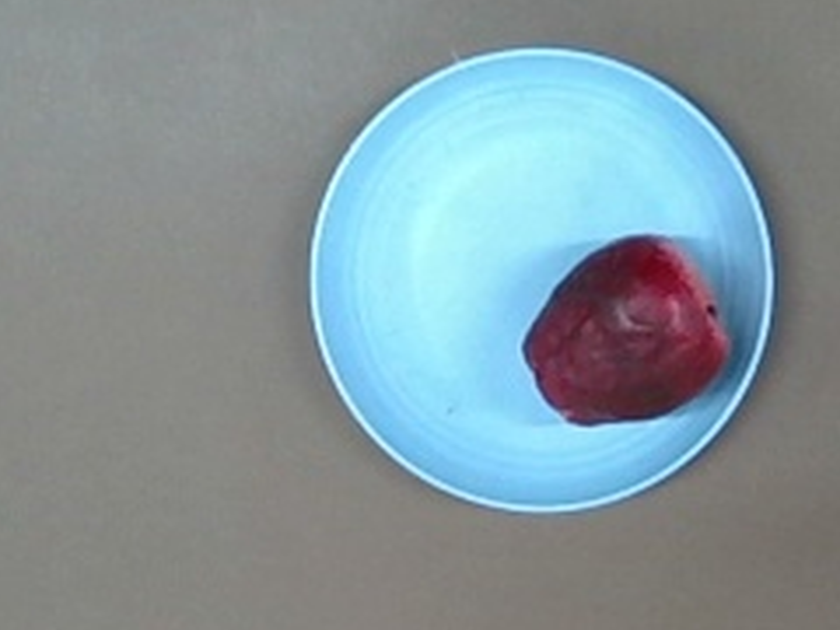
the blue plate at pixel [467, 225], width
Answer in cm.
20.0 cm.
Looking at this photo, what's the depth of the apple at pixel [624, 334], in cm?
54.1 cm.
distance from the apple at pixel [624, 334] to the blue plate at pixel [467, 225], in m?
0.099 m.
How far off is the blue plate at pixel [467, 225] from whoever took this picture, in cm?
59.5 cm.
